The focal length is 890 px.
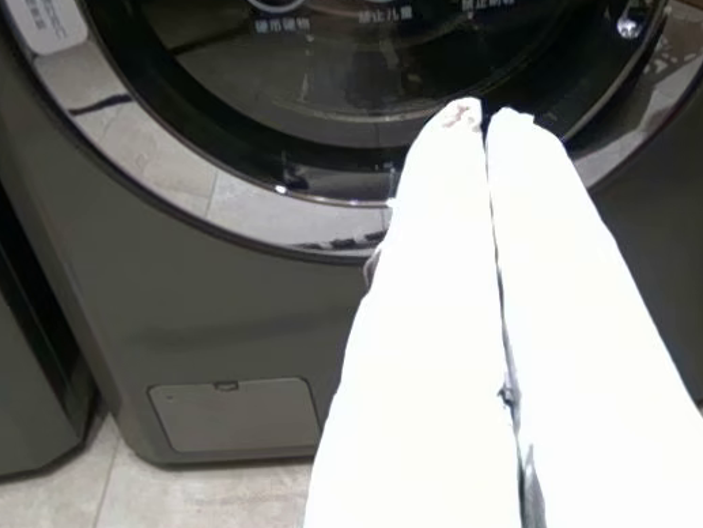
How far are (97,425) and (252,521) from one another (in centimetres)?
23.2

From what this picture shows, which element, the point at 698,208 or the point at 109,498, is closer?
the point at 698,208

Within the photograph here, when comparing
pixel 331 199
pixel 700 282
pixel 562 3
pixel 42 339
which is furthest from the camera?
pixel 42 339

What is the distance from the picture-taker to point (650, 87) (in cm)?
66.2

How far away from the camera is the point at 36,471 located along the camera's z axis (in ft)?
3.322

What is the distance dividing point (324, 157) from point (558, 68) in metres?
0.193

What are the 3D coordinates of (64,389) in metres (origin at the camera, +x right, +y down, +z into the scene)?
(-0.300, 0.130, 0.968)

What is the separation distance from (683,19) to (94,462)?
762 mm

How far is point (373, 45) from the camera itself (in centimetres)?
64.2

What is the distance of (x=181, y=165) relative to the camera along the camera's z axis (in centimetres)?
69.3

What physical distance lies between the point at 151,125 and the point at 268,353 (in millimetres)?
268

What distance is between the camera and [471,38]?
2.102 feet

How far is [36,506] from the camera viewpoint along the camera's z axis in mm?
983

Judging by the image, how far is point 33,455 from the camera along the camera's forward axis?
3.203ft

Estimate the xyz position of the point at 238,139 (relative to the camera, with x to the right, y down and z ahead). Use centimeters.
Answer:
(-8.6, -9.7, 68.9)

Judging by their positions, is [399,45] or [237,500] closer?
[399,45]

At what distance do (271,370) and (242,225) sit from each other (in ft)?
0.622

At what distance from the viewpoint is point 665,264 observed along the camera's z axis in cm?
79.3

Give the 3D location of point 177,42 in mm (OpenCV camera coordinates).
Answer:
(-125, -160, 640)

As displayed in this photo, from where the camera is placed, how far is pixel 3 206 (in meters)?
0.830

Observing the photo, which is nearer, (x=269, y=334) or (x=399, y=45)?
(x=399, y=45)

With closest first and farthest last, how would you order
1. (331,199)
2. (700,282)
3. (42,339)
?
(331,199), (700,282), (42,339)

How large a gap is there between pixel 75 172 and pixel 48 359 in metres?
0.296
